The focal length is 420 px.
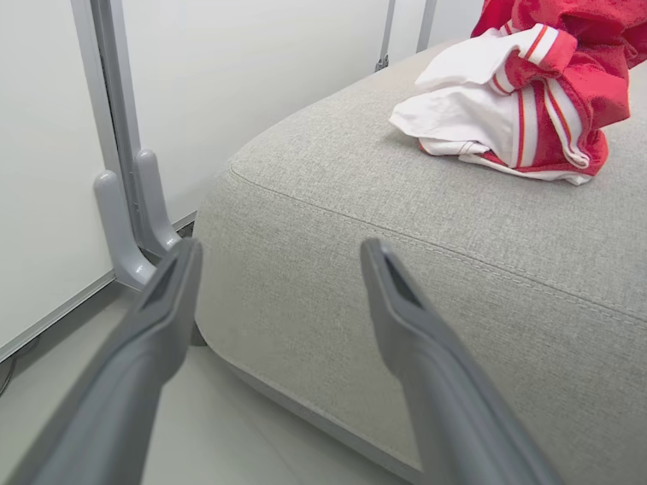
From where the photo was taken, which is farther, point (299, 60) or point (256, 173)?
point (299, 60)

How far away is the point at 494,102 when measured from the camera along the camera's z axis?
343mm

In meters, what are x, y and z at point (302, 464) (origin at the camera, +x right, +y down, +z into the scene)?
(-0.025, 0.265, 0.507)

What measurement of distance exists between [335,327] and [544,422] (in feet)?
0.533

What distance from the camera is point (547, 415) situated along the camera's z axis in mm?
298

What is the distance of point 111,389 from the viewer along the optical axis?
0.065 m

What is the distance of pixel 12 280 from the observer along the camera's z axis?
48.3 centimetres

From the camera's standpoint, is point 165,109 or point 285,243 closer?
point 285,243

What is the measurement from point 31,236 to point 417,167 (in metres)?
0.464

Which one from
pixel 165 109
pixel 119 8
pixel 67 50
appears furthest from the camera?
pixel 165 109

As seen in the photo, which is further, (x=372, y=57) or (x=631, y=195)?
(x=372, y=57)

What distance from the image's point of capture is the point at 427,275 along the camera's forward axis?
31.4cm

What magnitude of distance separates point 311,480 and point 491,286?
34.0 cm

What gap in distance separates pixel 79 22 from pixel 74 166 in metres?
0.175

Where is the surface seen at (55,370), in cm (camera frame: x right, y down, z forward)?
(-38.3, 18.3, 57.3)

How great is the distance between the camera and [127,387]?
0.067 metres

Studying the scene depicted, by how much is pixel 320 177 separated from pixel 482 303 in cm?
16.6

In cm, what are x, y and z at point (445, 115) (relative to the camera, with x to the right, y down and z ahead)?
(10.5, -11.0, 36.4)

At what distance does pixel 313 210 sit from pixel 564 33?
0.752 ft

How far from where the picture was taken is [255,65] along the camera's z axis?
0.799 meters

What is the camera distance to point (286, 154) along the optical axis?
0.400 metres

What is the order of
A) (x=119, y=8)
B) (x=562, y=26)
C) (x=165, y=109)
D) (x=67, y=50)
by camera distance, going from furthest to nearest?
(x=165, y=109), (x=119, y=8), (x=67, y=50), (x=562, y=26)

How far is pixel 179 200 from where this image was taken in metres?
0.738
